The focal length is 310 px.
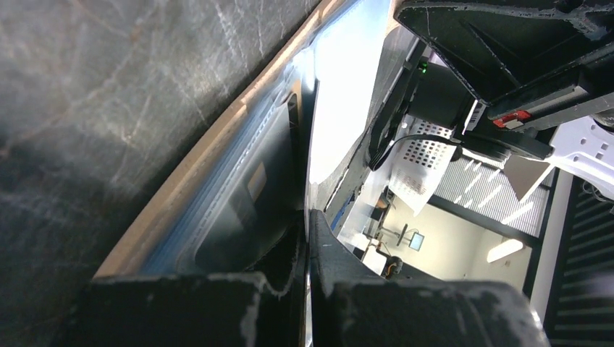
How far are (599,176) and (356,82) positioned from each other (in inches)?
13.31

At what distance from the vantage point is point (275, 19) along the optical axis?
8.2 cm

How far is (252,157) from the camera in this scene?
0.282 ft

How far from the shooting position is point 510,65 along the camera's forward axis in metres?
0.173

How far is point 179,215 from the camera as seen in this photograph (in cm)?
7.1

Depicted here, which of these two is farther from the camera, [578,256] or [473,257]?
[473,257]

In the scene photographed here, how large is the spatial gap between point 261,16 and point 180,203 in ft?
0.160

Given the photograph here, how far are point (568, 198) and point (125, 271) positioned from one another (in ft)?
17.155

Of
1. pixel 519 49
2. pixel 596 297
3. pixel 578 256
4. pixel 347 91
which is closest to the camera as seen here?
pixel 347 91

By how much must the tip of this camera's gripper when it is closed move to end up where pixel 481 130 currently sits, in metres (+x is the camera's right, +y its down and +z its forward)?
(0.168, -0.062, 0.154)

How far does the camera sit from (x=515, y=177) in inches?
39.63

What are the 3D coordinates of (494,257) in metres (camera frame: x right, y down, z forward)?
(2.336, 1.064, 3.968)

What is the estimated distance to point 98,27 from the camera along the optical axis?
0.145ft

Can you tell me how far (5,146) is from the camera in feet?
0.131

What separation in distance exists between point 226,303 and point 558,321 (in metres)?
4.458

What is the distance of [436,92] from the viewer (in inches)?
12.97

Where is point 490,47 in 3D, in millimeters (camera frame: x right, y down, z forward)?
(98, -70, 170)

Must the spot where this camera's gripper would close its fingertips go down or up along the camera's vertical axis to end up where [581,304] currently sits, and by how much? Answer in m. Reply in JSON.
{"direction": "down", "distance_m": 1.288}

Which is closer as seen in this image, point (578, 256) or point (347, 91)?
point (347, 91)

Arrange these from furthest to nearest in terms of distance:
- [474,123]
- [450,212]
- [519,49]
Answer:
1. [450,212]
2. [474,123]
3. [519,49]

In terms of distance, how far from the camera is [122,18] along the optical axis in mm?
47

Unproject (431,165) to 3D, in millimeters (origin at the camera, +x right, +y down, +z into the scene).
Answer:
(254, -20, 666)

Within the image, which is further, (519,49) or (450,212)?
(450,212)

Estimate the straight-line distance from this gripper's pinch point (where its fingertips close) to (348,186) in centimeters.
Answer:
15.1

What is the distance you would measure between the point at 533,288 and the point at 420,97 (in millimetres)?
4328

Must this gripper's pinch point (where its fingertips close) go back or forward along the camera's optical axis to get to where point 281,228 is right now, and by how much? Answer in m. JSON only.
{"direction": "back", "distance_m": 0.020}
